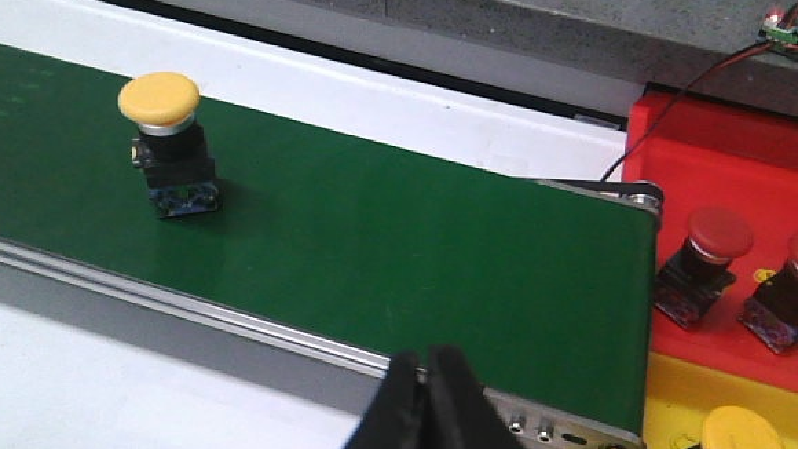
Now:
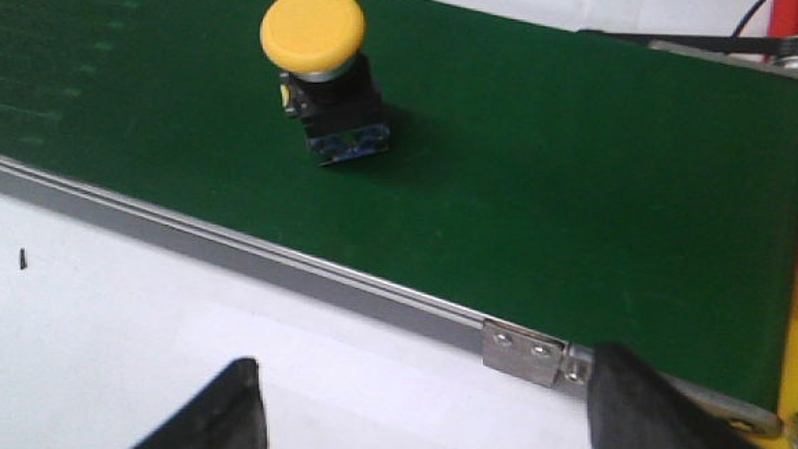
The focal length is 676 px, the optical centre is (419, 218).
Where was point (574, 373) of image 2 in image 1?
hidden
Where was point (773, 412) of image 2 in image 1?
[638, 436]
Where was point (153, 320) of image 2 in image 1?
[99, 396]
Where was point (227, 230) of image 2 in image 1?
[194, 297]
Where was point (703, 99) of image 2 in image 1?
[575, 218]
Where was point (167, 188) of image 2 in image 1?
[143, 262]
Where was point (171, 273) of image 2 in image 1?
[120, 355]
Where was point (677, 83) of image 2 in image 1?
[555, 206]
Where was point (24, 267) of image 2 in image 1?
out of view
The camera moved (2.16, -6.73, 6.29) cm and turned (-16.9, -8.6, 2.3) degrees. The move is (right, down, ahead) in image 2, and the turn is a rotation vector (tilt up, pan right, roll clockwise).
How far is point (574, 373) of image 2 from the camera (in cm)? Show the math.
In image 1: hidden, so can't triangulate
Depth ≈ 27.2 cm
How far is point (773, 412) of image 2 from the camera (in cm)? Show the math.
In image 1: (638, 436)
Lens distortion: small
With the camera's turn undone = (638, 436) rotated by (16.9, 8.6, -2.3) degrees = (748, 225)
Parallax in y = 225 - 412 = -187 px
Pixels from centre = 225 - 218 = 7 px
Depth = (focal length × move down - pixels from centre × move ahead) / parallax = (676 × (-6.73) - 7 × 6.29) / (-187) = (-4549.48 - 44.03) / (-187) = -4593.51 / (-187) = 24.6 cm
